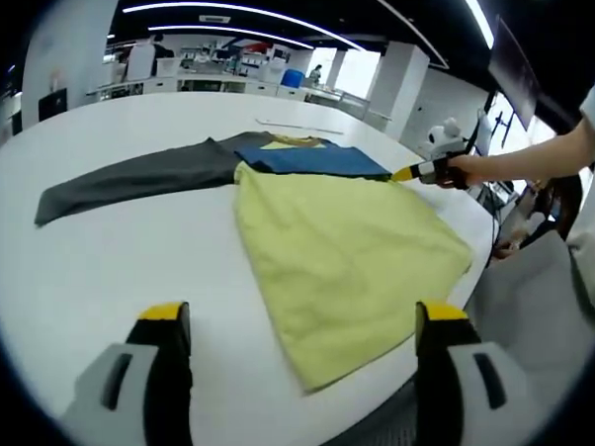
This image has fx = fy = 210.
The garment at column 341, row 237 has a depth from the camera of 22.6 centimeters.
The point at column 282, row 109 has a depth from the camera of 74.3 centimeters.
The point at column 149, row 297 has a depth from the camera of 12.0 centimeters.
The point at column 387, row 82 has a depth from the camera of 348.9 centimeters.
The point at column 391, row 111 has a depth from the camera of 362.8 centimeters.
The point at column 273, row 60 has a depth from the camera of 199.7 centimeters.
